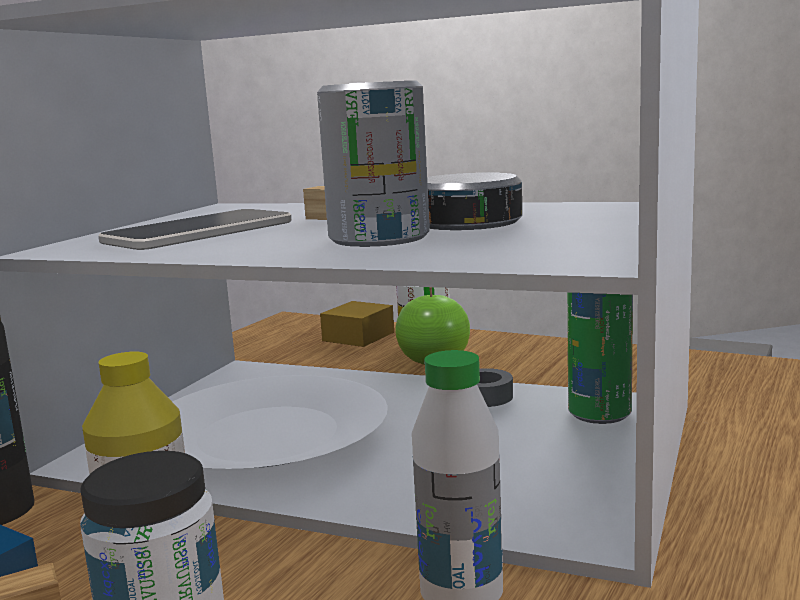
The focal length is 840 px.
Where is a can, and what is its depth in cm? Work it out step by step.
Pixel: (374, 162)
Edge pixels: (369, 83), (380, 245)
Apparent size = √((380 − 369)² + (245 − 83)²) = 162 px
Physical size ≈ 10.8 cm
Depth = focal length × physical size ÷ apparent size = 840 × 10.8 ÷ 162 = 56.0 cm
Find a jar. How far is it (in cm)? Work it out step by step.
Pixel: (150, 529)
Edge pixels: (82, 538), (214, 522)
Apparent size = √((214 − 82)² + (538 − 522)²) = 133 px
Physical size ≈ 6.3 cm
Depth = focal length × physical size ÷ apparent size = 840 × 6.3 ÷ 133 = 39.8 cm
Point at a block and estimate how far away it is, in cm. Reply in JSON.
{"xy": [357, 323], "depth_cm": 97.6}
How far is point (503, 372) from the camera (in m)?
0.779
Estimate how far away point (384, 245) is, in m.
0.580
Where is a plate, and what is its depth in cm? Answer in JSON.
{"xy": [277, 419], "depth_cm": 73.6}
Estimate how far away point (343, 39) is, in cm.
286.5
